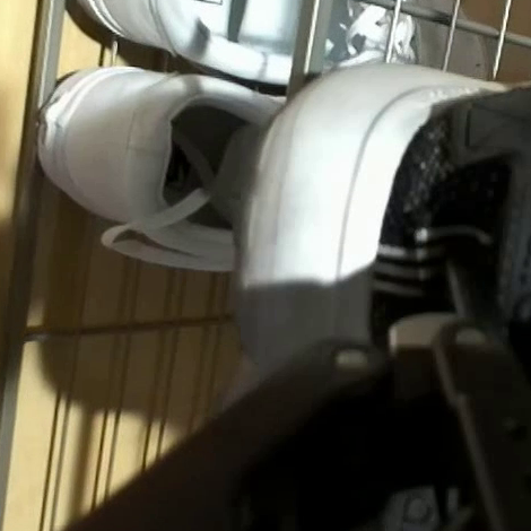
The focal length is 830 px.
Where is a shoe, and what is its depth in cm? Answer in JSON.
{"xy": [148, 133], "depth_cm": 37.1}
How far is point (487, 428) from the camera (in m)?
0.10
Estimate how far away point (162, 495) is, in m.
0.09
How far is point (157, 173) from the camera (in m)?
0.38
